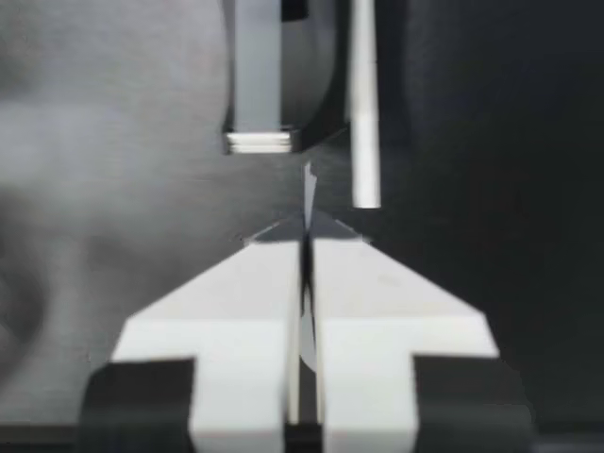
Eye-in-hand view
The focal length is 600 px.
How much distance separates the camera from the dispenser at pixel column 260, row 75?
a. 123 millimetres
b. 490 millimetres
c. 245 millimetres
c. 245 millimetres
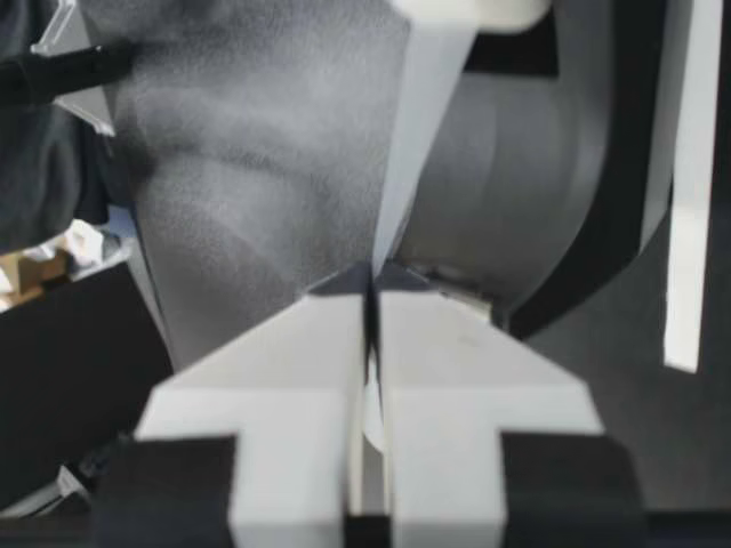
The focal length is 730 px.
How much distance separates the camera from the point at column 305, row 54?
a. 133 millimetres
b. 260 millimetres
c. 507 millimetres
b. 260 millimetres
